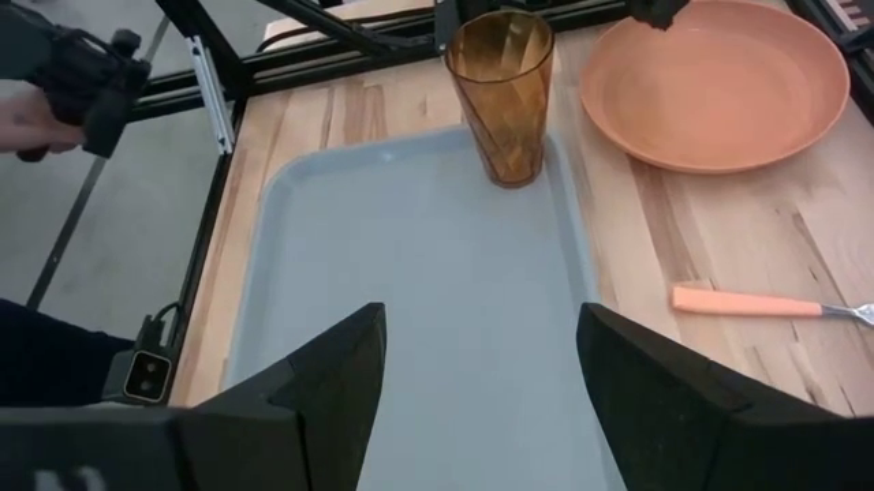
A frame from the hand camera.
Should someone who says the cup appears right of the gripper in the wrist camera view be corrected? no
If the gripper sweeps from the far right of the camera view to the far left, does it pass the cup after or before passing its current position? before
